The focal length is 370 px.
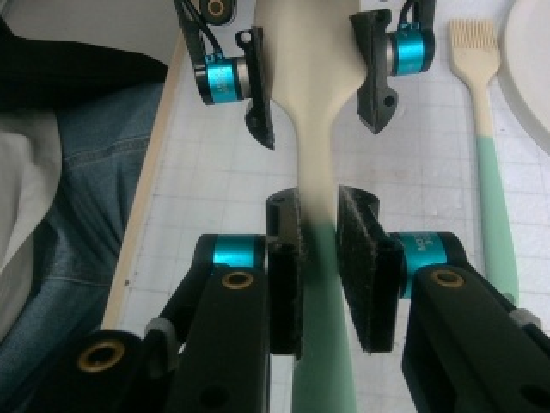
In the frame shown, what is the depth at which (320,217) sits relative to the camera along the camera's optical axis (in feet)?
0.32

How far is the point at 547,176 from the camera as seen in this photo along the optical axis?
220 millimetres

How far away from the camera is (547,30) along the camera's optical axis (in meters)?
0.25

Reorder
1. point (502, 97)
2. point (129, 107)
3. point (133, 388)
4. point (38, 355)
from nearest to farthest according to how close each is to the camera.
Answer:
point (133, 388) < point (502, 97) < point (38, 355) < point (129, 107)

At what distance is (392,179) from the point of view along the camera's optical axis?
0.745 feet

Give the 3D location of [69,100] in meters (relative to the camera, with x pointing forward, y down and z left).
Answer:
(0.342, -0.097, 0.188)

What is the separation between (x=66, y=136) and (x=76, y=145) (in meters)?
0.01

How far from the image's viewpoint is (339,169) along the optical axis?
0.763ft

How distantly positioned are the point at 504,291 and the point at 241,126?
18.3 centimetres

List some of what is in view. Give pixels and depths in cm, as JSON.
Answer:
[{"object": "pastry brush", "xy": [487, 155], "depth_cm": 22.3}, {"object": "mint-green handle", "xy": [327, 362], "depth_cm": 8.2}]

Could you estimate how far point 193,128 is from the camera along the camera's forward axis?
25.3cm

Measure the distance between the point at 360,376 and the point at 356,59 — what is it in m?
0.15

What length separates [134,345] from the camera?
0.186 feet

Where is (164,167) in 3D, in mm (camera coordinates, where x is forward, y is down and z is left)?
(244, -25, 72)

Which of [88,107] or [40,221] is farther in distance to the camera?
[88,107]

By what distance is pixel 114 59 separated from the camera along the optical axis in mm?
340

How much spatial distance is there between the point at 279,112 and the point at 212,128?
0.05 metres

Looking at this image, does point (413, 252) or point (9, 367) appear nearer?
point (413, 252)
